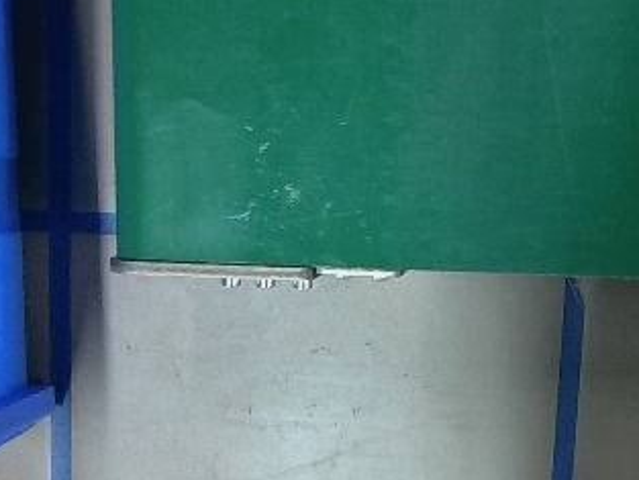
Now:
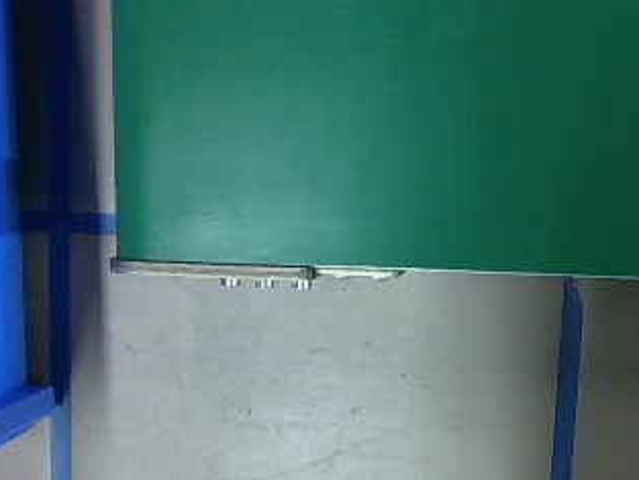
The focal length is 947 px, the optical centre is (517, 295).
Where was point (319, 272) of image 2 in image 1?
[320, 272]
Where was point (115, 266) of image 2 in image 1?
[115, 266]
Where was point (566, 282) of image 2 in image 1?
[568, 283]
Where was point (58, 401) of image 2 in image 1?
[58, 401]
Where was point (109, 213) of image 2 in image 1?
[109, 212]
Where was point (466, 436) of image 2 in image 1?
[467, 435]
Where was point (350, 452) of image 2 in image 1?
[351, 452]
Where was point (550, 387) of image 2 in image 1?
[551, 386]
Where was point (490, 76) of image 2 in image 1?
[492, 75]
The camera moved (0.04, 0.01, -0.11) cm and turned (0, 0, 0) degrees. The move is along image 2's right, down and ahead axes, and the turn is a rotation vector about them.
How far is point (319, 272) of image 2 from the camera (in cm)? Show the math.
In image 1: (320, 272)
Lens distortion: small
Corrected for the turn = (320, 272) rotated by (0, 0, 0) degrees = (320, 272)
Shift in x = 320 − 319 = 1 px, too small to triangulate
Depth by eye ≈ 37.4 cm
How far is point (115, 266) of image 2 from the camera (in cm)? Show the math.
In image 1: (115, 266)
Lens distortion: small
Corrected for the turn = (115, 266) rotated by (0, 0, 0) degrees = (115, 266)
Shift in x = 115 − 115 = 0 px, too small to triangulate
Depth by eye ≈ 37.1 cm
